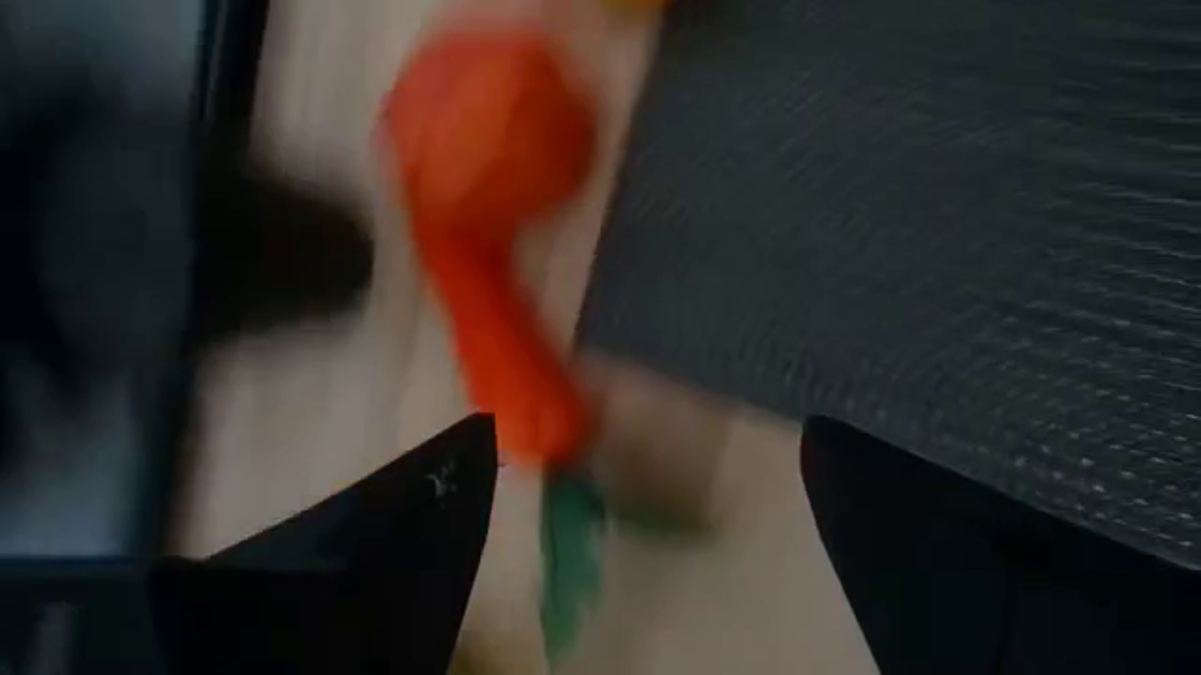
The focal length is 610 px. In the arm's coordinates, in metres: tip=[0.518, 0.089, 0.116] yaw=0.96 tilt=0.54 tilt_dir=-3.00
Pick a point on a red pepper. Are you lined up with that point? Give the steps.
Red pepper: at (492, 132)
Spot straight below the gripper: (758, 407)
Offset right in the image ~ -0.072 m
Offset up in the image ~ 0.089 m
Image right, in the arm's axes = (cos(yaw), sin(yaw)) = (cos(0.96), sin(0.96)) = (0.574, 0.819)
Image up, in the arm's axes = (-sin(yaw), cos(yaw)) = (-0.819, 0.574)
Move = offset right * image right + offset up * image up = -0.072 * (0.574, 0.819) + 0.089 * (-0.819, 0.574) = (-0.114, -0.008) m
Goal = tip + move = (0.518, 0.089) + (-0.114, -0.008) = (0.404, 0.081) m
Distance to move = sqrt((-0.114)**2 + (-0.008)**2) = 0.114 m
Lined up (within 0.02 m)? 0.114 >= 0.02, so no
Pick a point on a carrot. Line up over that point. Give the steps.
Carrot: at (503, 357)
Spot straight below the gripper: (758, 407)
Offset right in the image ~ -0.088 m
Offset up in the image ~ 0.018 m
Image right, in the arm's axes = (cos(yaw), sin(yaw)) = (cos(0.96), sin(0.96)) = (0.574, 0.819)
Image up, in the arm's axes = (-sin(yaw), cos(yaw)) = (-0.819, 0.574)
Move = offset right * image right + offset up * image up = -0.088 * (0.574, 0.819) + 0.018 * (-0.819, 0.574) = (-0.065, -0.062) m
Goal = tip + move = (0.518, 0.089) + (-0.065, -0.062) = (0.453, 0.027) m
Distance to move = sqrt((-0.065)**2 + (-0.062)**2) = 0.090 m
Lined up before the move (within 0.02 m)? 0.090 >= 0.02, so no
